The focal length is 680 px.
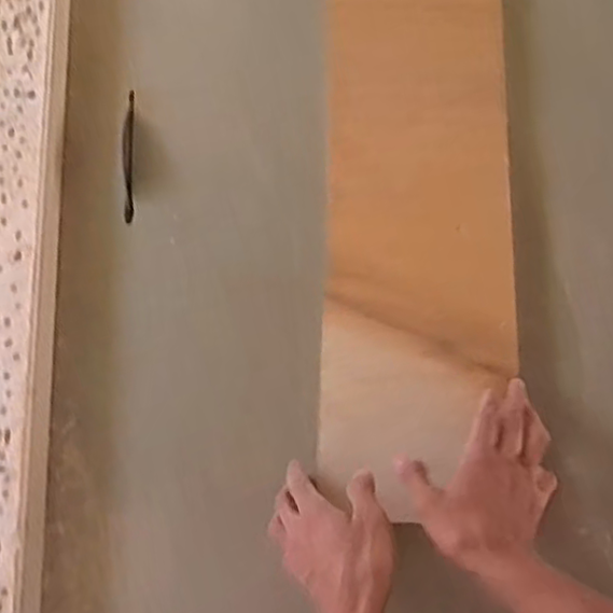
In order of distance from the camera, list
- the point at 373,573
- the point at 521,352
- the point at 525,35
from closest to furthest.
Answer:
the point at 373,573, the point at 521,352, the point at 525,35

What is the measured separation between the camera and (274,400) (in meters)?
0.694

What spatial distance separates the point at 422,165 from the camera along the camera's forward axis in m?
0.698

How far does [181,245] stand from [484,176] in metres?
0.326

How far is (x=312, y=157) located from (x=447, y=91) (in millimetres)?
166

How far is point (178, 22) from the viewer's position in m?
0.790

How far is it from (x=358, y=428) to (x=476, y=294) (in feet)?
0.580

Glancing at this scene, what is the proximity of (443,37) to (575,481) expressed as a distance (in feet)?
1.602

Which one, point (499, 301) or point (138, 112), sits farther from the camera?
point (138, 112)

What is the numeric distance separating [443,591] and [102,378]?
1.261ft

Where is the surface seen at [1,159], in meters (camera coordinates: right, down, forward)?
(-0.315, -0.159, 0.771)

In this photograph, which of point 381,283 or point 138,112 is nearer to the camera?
point 381,283

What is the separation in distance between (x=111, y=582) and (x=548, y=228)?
54.2cm

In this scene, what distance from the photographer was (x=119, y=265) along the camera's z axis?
740 mm

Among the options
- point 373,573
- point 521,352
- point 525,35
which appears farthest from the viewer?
point 525,35

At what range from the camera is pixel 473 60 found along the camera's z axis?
0.720 meters

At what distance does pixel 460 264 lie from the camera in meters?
0.678

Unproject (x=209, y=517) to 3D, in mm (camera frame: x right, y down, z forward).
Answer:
(-84, 194, 672)

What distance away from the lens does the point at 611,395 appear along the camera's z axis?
2.137ft

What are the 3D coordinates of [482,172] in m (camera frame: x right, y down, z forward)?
(0.187, -0.142, 0.692)

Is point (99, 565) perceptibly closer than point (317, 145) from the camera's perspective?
Yes

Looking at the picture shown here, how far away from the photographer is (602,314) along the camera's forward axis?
0.675 m

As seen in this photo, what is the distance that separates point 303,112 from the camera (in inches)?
30.13
